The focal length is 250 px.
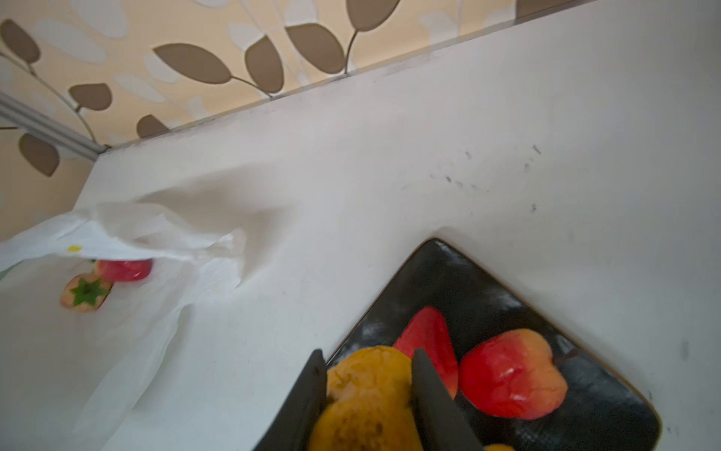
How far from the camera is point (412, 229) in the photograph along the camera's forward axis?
0.954 ft

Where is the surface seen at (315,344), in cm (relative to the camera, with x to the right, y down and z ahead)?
(-5.8, 12.9, 27.7)

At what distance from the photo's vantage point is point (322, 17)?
37.9 centimetres

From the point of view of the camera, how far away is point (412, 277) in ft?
0.82

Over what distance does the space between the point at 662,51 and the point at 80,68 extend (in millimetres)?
862

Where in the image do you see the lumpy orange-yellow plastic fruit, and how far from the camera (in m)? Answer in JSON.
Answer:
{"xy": [363, 393], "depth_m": 0.077}

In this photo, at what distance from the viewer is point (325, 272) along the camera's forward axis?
30.6 centimetres

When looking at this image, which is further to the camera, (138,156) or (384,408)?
(138,156)

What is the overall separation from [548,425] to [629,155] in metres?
0.25

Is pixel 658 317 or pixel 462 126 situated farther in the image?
pixel 462 126

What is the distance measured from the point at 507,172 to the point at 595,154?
0.273ft

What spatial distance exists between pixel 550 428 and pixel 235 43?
58.8cm

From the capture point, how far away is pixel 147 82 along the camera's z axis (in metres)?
0.47

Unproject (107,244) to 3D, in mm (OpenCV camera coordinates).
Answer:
(-260, 24, 251)

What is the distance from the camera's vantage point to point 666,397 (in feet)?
0.60

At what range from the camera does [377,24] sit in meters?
0.39

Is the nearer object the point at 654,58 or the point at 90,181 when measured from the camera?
the point at 654,58

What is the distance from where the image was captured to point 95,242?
249mm
